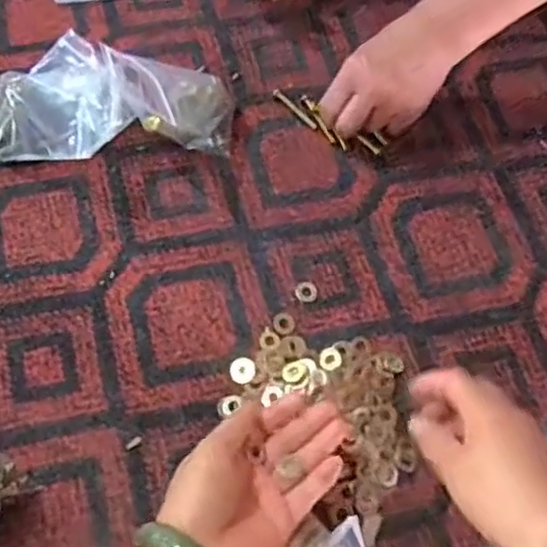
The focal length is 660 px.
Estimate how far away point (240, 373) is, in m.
0.507
